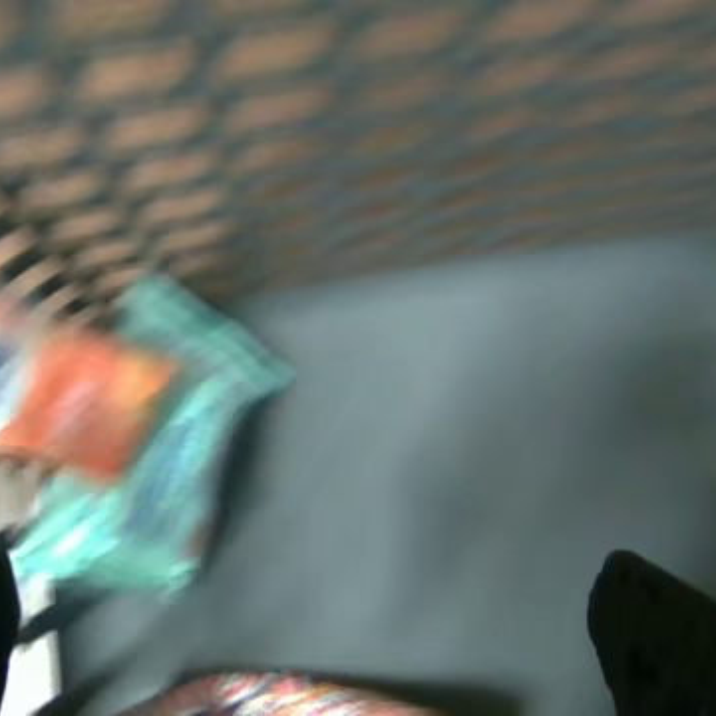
Which direction and how far sideways to align the fingertips with the pale green tissue pack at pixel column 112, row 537?

0.072 m left

Tell me the along-axis distance from the gripper's tips to the pale green tissue pack.

0.122 m

